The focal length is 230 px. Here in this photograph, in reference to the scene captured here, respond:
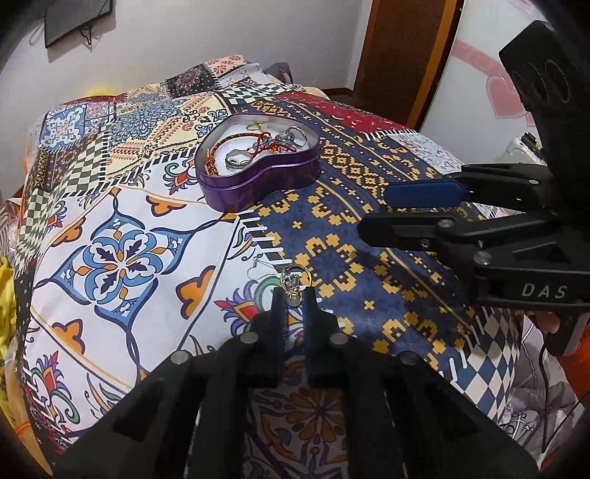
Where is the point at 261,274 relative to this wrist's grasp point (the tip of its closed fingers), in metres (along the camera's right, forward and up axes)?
(-0.021, 0.006, 0.012)

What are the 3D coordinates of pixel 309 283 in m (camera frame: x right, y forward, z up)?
(0.008, 0.133, -0.028)

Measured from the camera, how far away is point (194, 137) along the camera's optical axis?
0.22 m

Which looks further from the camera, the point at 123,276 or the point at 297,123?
the point at 297,123

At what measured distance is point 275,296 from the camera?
0.367 ft

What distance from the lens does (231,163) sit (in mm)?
167

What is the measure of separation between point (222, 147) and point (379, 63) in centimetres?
201.2

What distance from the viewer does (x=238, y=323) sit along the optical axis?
4.52 inches

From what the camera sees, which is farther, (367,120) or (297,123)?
(367,120)

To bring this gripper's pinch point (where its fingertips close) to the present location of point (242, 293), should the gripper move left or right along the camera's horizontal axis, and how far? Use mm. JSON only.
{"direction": "left", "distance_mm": 31}

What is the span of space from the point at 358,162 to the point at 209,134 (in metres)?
0.14

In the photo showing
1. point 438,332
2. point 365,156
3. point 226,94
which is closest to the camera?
point 438,332

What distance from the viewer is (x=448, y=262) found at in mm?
76

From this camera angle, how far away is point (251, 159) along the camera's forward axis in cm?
16.9

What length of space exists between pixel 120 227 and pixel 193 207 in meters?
0.07

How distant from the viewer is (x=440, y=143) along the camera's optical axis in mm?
912

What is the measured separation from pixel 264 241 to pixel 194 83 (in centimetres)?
65.1

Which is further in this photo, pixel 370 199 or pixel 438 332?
pixel 370 199

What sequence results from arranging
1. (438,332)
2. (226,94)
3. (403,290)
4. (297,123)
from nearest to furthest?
(438,332), (403,290), (297,123), (226,94)

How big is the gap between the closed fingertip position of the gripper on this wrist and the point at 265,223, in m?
0.06

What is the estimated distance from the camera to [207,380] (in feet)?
0.20

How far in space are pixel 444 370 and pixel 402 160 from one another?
0.19 m

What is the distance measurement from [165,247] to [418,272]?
176mm

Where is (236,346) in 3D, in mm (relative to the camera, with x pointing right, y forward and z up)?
(-22, 74, -40)

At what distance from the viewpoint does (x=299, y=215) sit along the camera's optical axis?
0.530ft

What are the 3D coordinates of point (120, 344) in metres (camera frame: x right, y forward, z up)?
(-0.087, 0.077, -0.053)

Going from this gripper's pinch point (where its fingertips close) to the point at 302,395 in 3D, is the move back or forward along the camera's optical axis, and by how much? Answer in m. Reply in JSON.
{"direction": "back", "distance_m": 0.040}
